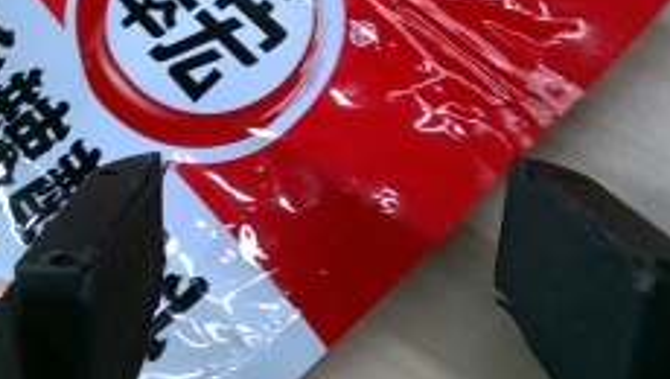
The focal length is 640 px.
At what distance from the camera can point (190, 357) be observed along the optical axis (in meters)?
0.130

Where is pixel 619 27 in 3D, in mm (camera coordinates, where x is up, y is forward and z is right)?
(31, 124, 53)

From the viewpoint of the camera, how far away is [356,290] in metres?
0.128

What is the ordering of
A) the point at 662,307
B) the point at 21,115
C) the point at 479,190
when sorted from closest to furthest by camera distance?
1. the point at 662,307
2. the point at 479,190
3. the point at 21,115

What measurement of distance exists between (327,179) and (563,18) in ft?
0.184

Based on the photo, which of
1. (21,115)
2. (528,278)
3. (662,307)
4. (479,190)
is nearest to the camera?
(662,307)

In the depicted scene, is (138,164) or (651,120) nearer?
(138,164)

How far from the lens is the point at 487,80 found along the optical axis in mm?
130

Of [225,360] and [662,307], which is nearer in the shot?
[662,307]

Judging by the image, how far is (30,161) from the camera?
14.6 cm

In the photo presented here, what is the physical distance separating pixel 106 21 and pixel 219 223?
2.47 inches

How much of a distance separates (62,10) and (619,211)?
0.461 feet

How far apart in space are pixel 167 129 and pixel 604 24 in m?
0.093

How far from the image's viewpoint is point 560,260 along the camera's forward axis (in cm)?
8.4

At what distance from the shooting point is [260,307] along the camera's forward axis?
5.13 inches

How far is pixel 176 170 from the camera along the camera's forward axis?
13.9 cm

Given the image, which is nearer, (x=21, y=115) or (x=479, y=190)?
(x=479, y=190)

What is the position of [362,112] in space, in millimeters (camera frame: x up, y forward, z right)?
(16, 134, 5)

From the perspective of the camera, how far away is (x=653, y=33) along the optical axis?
0.134 m

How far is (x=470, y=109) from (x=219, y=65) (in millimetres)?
57

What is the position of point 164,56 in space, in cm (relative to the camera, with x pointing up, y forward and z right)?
(3.2, 14.7, -4.1)

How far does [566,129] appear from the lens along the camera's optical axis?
134mm

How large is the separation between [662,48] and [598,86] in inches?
0.55
